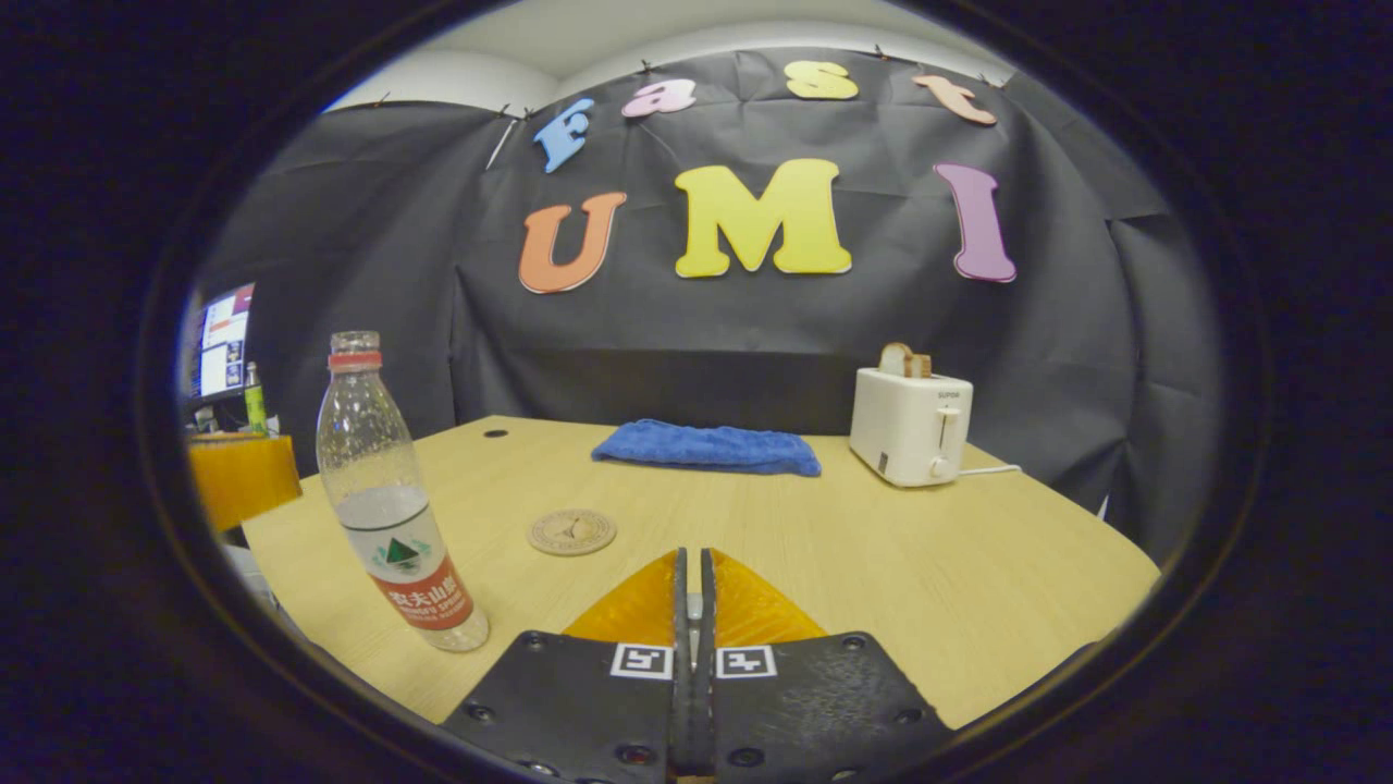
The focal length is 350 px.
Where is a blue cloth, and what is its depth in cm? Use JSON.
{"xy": [650, 442], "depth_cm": 57.6}
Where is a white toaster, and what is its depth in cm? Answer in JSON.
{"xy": [911, 412], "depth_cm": 39.5}
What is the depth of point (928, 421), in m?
0.382
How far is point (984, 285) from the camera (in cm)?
46.4
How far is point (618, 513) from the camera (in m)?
0.370
